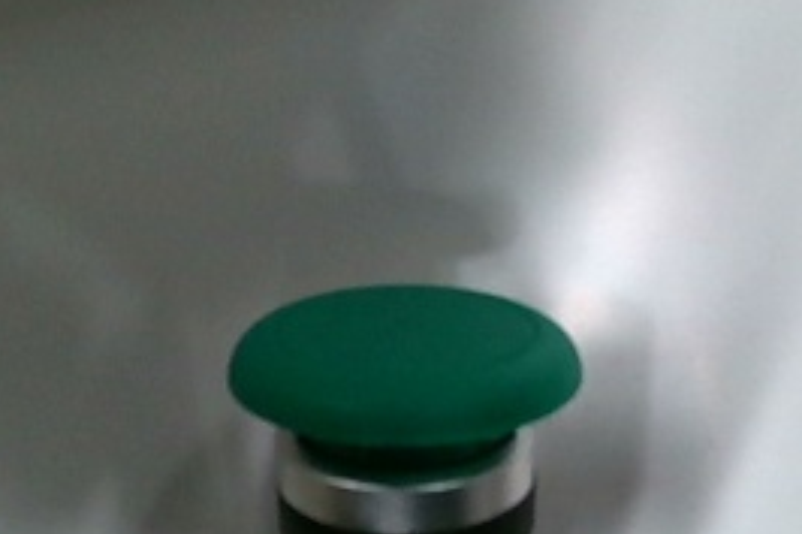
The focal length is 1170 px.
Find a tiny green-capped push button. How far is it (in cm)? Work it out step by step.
Location: (387, 366)
Edges: (230, 368), (580, 368)
Span in the image = 580 - 230 = 350 px
Real span ~ 3.9 cm
Distance from the camera = focal length * real span / span in the image = 1170 * 3.9 / 350 = 13.0 cm
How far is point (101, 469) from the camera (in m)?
0.179
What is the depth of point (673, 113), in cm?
17.4
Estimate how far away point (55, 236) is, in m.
0.171
